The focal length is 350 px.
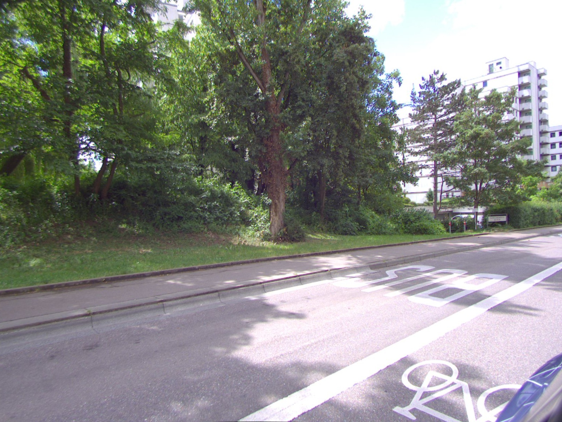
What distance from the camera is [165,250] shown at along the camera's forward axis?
34.0 ft

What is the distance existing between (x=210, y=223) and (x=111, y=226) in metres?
3.67

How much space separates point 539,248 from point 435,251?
5306mm

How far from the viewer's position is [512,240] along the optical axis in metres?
17.3

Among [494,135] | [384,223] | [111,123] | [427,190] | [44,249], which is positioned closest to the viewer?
[44,249]

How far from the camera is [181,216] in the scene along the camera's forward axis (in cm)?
1393

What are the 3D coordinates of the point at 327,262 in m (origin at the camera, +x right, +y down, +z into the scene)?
(1.14, 1.23, 8.70)

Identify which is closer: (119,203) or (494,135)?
(119,203)

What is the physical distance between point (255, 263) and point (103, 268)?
11.0 feet

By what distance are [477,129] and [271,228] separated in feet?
54.8

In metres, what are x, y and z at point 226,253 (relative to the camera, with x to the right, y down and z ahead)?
(-1.53, 1.12, 9.54)

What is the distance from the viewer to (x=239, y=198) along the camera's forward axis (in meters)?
16.2

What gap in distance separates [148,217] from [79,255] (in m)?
4.31

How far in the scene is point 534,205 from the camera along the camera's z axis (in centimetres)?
2785

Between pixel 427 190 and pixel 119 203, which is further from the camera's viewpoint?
pixel 427 190

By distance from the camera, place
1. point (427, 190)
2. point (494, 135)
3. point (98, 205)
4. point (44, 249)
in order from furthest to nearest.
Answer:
point (427, 190)
point (494, 135)
point (98, 205)
point (44, 249)

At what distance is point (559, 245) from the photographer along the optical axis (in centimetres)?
1483

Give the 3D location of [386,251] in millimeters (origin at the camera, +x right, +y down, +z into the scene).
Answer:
(3373, 1244, 11517)

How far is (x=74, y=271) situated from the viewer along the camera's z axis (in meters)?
6.71

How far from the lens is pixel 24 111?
35.2 ft

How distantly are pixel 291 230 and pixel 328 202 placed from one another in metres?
8.66

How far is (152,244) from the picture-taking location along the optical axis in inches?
434
